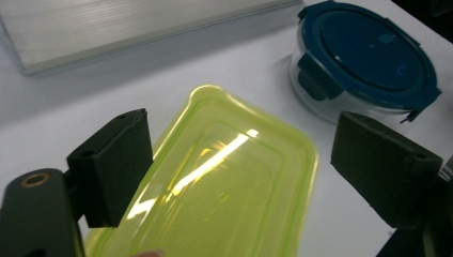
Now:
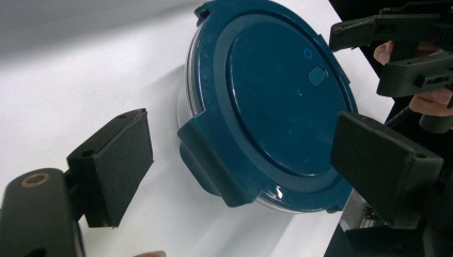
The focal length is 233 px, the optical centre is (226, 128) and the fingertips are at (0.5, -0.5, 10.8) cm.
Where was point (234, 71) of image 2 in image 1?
[326, 34]
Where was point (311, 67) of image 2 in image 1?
[380, 34]
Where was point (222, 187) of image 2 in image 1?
[325, 89]
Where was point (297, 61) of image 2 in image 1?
[368, 32]
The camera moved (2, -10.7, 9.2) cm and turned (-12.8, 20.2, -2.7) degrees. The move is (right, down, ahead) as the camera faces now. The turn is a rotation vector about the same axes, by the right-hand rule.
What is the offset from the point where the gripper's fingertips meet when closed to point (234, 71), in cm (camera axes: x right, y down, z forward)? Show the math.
Same point in image 1: (326, 34)
Lens distortion: small
Without the rotation = (326, 34) rotated by (12.8, -20.2, 2.7) degrees = (250, -18)
Shift in y = -18 - 71 = -89 px
Pixels from centre = -18 - 128 = -146 px
Depth = (focal length · move down - pixels from centre · move ahead) / shift = (233 · (-10.7) - (-146) · 9.2) / (-89) = (-2493.1 - (-1343.2)) / (-89) = -1149.9 / (-89) = 12.9 cm
Right of the camera = (x - centre x) · depth / focal length = (234 - 226) · 12.9 / 233 = 0.4 cm
Down from the camera = (y - centre y) · depth / focal length = (71 - 128) · 12.9 / 233 = -3.2 cm
From the fingertips = (right, down, depth) - fingertips = (0.4, -3.2, 12.9) - (0.5, -0.5, 10.8) = (-0.1, -2.7, 2.1) cm
Between the fingers? no
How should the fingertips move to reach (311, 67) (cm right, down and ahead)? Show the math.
Same point in image 1: (380, 34)
Lens distortion: small
Without the rotation = (380, 34) rotated by (12.8, -20.2, 2.7) degrees = (296, -7)
Shift in y = -7 - 67 = -74 px
Pixels from centre = -7 - 128 = -135 px
Depth = (focal length · move down - pixels from centre · move ahead) / shift = (233 · (-10.7) - (-135) · 9.2) / (-74) = (-2493.1 - (-1242)) / (-74) = -1251.1 / (-74) = 16.9 cm
Right of the camera = (x - centre x) · depth / focal length = (311 - 226) · 16.9 / 233 = 6.2 cm
Down from the camera = (y - centre y) · depth / focal length = (67 - 128) · 16.9 / 233 = -4.4 cm
From the fingertips = (right, down, depth) - fingertips = (6.2, -4.4, 16.9) - (0.5, -0.5, 10.8) = (5.7, -3.9, 6.1) cm
Between the fingers? no
